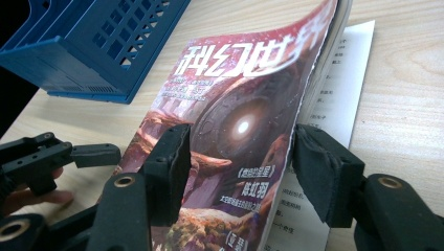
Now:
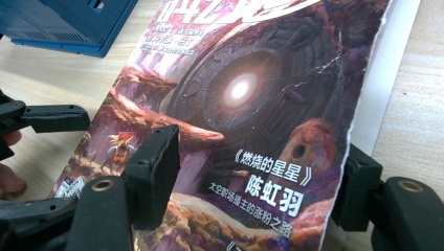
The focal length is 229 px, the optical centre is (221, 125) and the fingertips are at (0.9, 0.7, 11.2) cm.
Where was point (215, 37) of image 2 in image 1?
[222, 87]
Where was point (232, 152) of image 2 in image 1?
[236, 171]
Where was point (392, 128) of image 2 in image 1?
[357, 147]
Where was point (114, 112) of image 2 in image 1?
[142, 148]
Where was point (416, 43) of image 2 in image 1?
[368, 85]
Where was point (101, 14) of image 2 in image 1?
[129, 70]
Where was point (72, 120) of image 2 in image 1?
[108, 156]
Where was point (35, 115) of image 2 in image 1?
[79, 153]
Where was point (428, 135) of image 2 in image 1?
[381, 151]
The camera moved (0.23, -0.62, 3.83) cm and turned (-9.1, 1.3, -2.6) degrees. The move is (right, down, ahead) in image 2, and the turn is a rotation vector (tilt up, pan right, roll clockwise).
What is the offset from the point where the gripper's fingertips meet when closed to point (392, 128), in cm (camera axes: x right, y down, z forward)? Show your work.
Same point in image 1: (357, 147)
Lens distortion: small
With the camera's turn undone = (357, 147) rotated by (9.1, -1.3, 2.6) degrees = (349, 116)
Parallax in x = 349 − 392 = -43 px
Pixels from centre = 349 − 221 = 128 px
Depth = (focal length × move right − pixels from centre × move ahead) ÷ parallax = (229 × 0.23 − 128 × 3.83) ÷ (-43) = (52.67 − 490.24) ÷ (-43) = -437.57 ÷ (-43) = 10.2 cm
Right of the camera = (x − centre x) × depth ÷ focal length = (392 − 221) × 10.2 ÷ 229 = 7.6 cm
Down from the camera = (y − centre y) × depth ÷ focal length = (128 − 125) × 10.2 ÷ 229 = 0.1 cm
From the fingertips = (right, down, depth) − fingertips = (7.6, 0.1, 10.2) − (0.9, 0.7, 11.2) = (6.7, -0.6, -1.0) cm
Between the fingers? no
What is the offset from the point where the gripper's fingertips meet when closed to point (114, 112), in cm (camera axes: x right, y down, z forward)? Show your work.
Same point in image 1: (142, 148)
Lens distortion: small
With the camera's turn undone = (142, 148) rotated by (9.1, -1.3, 2.6) degrees = (136, 108)
Parallax in x = 136 − 114 = 22 px
Pixels from centre = 136 − 221 = -85 px
Depth = (focal length × move right − pixels from centre × move ahead) ÷ parallax = (229 × 0.23 − (-85) × 3.83) ÷ 22 = (52.67 − (-325.55)) ÷ 22 = 378.22 ÷ 22 = 17.2 cm
Right of the camera = (x − centre x) × depth ÷ focal length = (114 − 221) × 17.2 ÷ 229 = -8.0 cm
Down from the camera = (y − centre y) × depth ÷ focal length = (112 − 125) × 17.2 ÷ 229 = -1.0 cm
From the fingertips = (right, down, depth) − fingertips = (-8.0, -1.0, 17.2) − (0.9, 0.7, 11.2) = (-8.9, -1.7, 6.0) cm
Between the fingers? no
